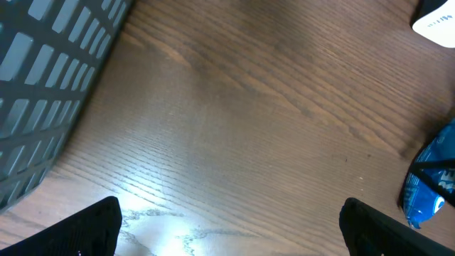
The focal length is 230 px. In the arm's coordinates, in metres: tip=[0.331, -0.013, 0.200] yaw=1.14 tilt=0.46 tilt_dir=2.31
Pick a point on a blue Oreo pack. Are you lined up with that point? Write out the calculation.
Blue Oreo pack: at (422, 202)
Spot straight below the gripper: (197, 149)
Offset right in the picture ≈ 0.322 m
Offset up in the picture ≈ -0.076 m
Picture right, in the arm's axes = (cos(yaw), sin(yaw)) = (cos(1.14), sin(1.14)) = (0.418, 0.909)
Picture up, in the arm's axes = (-sin(yaw), cos(yaw)) = (-0.909, 0.418)
Move = offset right × picture right + offset up × picture up = 0.322 × (0.418, 0.909) + (-0.076) × (-0.909, 0.418) = (0.204, 0.261) m
Goal = tip + move = (0.331, -0.013) + (0.204, 0.261) = (0.535, 0.248) m
Length of the move = √(0.204² + 0.261²) = 0.331 m
Lined up (within 0.02 m)? 0.331 ≥ 0.02, so no
